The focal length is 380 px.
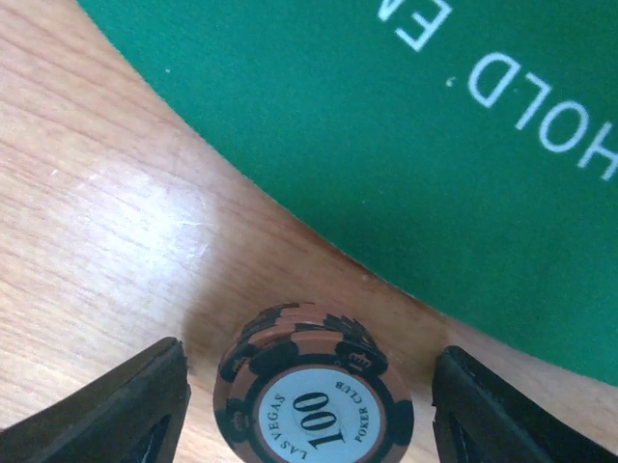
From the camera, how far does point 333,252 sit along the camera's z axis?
3.59 inches

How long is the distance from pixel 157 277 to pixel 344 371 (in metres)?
0.052

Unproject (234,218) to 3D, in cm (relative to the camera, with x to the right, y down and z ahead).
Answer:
(-1.8, -0.3, 9.1)

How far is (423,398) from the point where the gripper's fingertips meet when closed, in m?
0.031

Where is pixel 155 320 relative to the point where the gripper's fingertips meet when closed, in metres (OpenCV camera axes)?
(-0.041, -0.010, 0.003)

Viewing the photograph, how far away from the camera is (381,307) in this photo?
94mm

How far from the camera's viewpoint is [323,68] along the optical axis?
79 mm

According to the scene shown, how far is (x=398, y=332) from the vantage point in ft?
0.311

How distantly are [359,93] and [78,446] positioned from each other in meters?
0.079

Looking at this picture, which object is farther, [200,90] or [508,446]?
[200,90]

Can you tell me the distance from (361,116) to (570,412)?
9.3 cm

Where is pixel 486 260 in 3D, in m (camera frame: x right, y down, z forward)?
(0.041, 0.007, 0.087)

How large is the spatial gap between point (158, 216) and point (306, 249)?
0.121 feet

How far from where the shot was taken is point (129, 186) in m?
0.090

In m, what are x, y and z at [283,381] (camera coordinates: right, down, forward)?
(-0.005, 0.031, 0.078)

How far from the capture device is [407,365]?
97 millimetres

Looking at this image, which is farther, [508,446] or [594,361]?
[594,361]

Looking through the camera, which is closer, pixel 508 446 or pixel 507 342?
pixel 508 446

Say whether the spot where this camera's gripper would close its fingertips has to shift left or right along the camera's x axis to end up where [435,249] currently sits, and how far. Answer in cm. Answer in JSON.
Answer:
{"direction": "right", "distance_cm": 2.8}

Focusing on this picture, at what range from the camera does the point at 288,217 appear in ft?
0.295

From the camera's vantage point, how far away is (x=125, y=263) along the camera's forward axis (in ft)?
0.312

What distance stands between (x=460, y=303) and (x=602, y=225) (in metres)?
0.035

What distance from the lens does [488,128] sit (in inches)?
3.16

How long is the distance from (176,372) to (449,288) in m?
0.067
